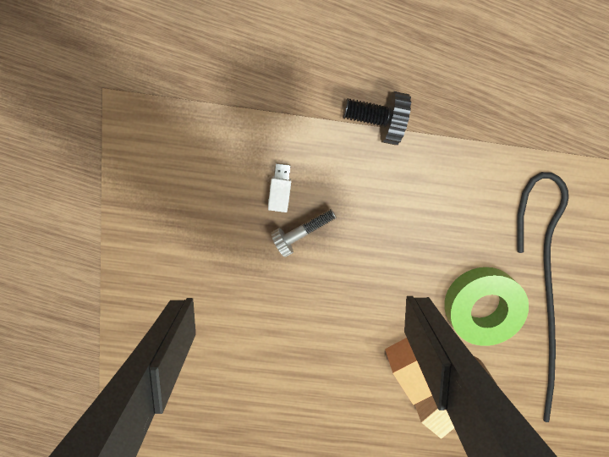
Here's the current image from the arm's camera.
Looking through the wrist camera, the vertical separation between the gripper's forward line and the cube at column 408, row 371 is 0.16 m down.
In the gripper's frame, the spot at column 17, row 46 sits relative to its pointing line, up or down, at 0.10 m up.
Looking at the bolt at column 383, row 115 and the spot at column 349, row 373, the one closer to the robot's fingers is the bolt at column 383, row 115.
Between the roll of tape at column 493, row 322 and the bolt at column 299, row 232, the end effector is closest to the bolt.
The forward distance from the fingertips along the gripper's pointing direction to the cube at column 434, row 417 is 0.22 m.
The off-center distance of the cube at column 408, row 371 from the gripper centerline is 0.09 m right.
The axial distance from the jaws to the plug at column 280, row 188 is 0.24 m.
